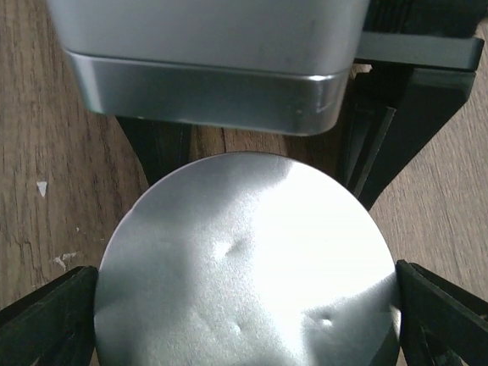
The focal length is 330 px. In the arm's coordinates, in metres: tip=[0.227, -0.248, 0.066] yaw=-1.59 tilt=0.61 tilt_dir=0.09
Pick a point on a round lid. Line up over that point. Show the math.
Round lid: at (247, 260)
Where the gripper would land: (247, 286)
Error right in the picture: about 0.001 m
Error up in the picture: about 0.008 m
Picture right, in the arm's axes = (cos(yaw), sin(yaw)) = (cos(-1.59), sin(-1.59)) = (-0.019, -1.000)
Picture up, in the arm's axes = (-sin(yaw), cos(yaw)) = (1.000, -0.019)
Move = error right * picture right + error up * picture up = 0.001 * (-0.019, -1.000) + 0.008 * (1.000, -0.019) = (0.008, -0.001) m
Target = tip + move = (0.227, -0.248) + (0.008, -0.001) = (0.235, -0.249) m
Length of the move = sqrt(0.008^2 + (-0.001)^2) = 0.008 m
Lined up before the move (within 0.02 m)? 0.008 < 0.02, so yes
